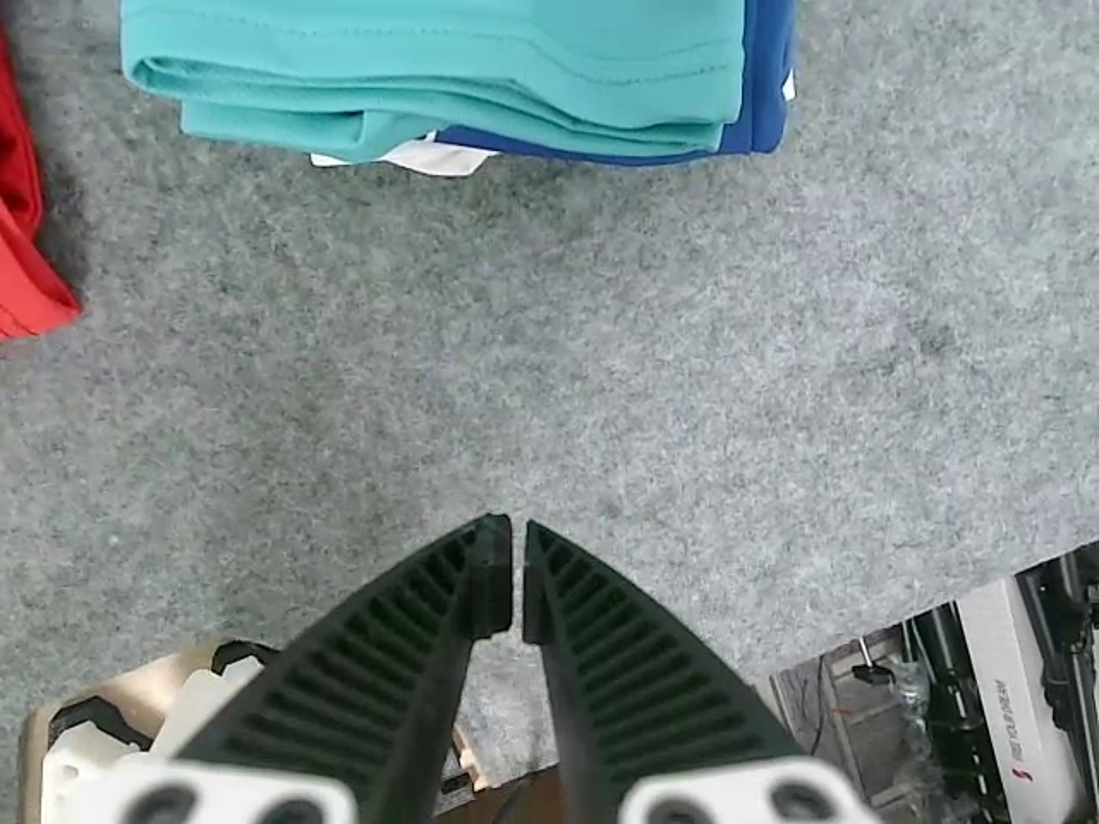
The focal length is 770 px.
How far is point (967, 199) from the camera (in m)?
0.270
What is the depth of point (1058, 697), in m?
1.030
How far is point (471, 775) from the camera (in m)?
0.285
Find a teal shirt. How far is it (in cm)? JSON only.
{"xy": [346, 78], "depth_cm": 17.5}
